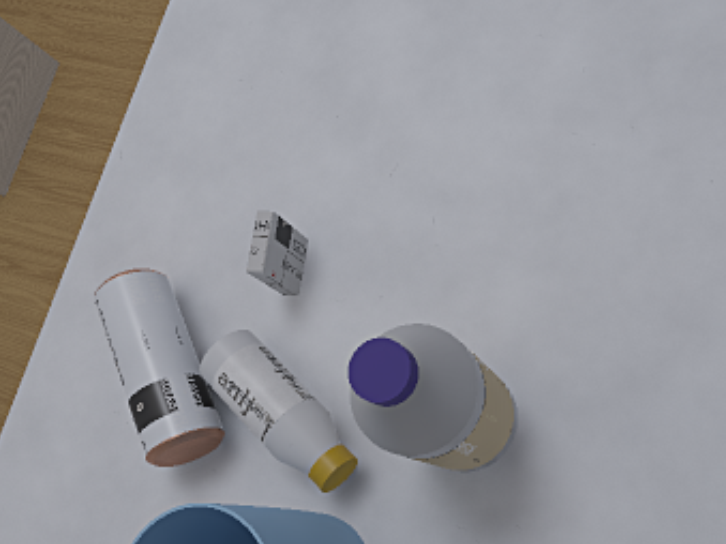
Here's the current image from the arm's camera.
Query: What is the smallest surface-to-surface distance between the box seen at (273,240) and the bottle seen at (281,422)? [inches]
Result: 1.3 inches
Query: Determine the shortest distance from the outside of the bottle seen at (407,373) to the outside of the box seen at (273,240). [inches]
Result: 4.7 inches
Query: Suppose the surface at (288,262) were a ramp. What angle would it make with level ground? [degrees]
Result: 90 degrees
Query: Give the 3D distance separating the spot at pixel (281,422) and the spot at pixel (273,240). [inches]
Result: 4.8 inches
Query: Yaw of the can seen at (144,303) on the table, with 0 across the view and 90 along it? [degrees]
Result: 66 degrees
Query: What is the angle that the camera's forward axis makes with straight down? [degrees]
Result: 27 degrees
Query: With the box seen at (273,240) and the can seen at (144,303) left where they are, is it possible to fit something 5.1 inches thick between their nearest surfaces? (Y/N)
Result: N
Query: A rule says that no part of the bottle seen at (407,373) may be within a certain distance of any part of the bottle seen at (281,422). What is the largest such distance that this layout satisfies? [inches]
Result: 1.5 inches
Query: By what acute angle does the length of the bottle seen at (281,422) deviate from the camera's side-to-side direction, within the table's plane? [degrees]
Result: 46 degrees
